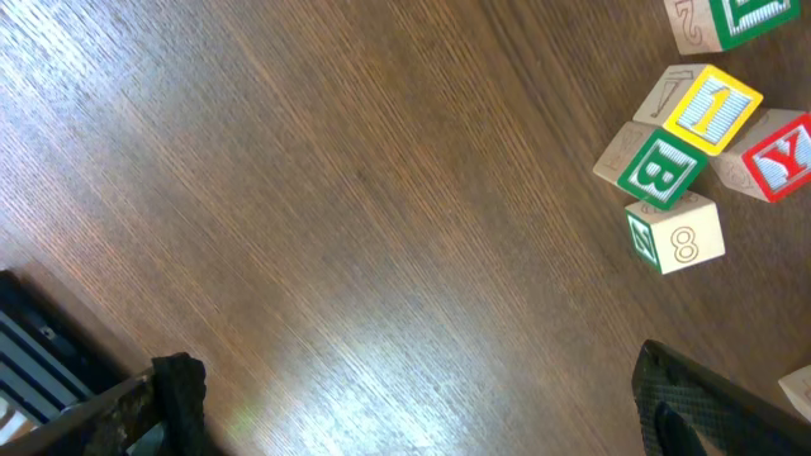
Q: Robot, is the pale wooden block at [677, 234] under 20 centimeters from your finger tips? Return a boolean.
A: true
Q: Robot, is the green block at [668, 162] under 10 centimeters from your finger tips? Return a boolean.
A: false
